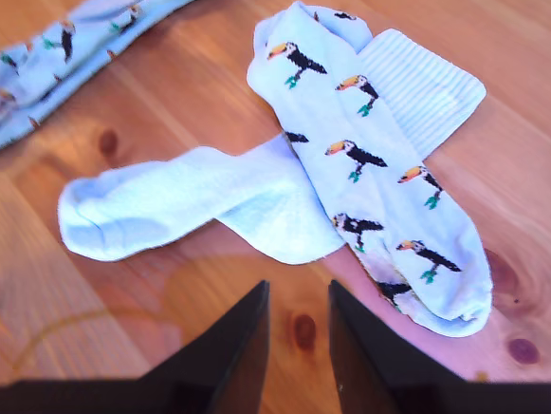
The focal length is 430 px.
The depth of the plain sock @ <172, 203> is 0.208 metres.
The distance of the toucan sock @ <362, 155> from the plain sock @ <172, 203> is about 0.098 metres.
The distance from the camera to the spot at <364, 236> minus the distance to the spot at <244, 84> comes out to -0.063 metres.
